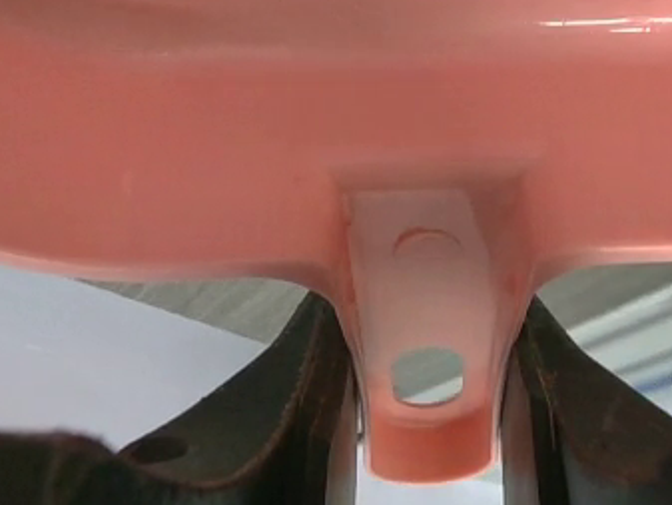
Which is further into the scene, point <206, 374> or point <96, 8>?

point <206, 374>

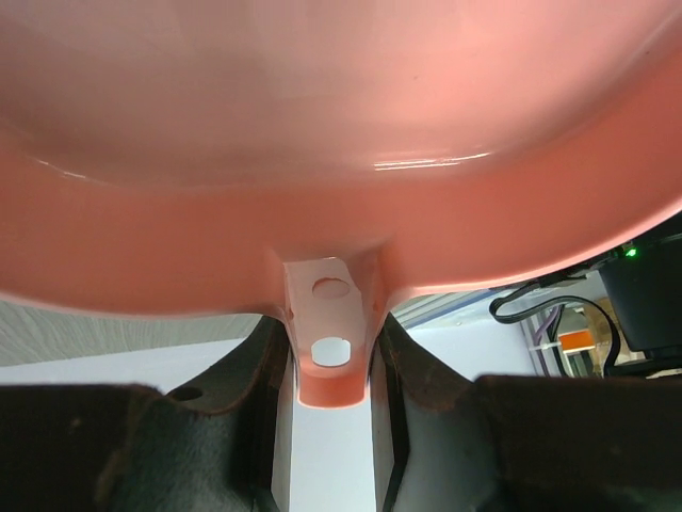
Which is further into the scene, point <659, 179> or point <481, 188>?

point <481, 188>

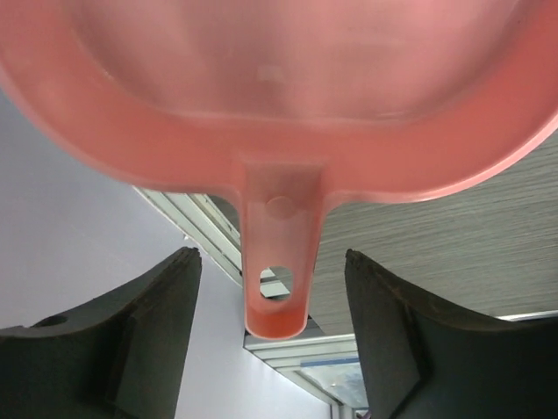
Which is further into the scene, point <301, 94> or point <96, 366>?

point <301, 94>

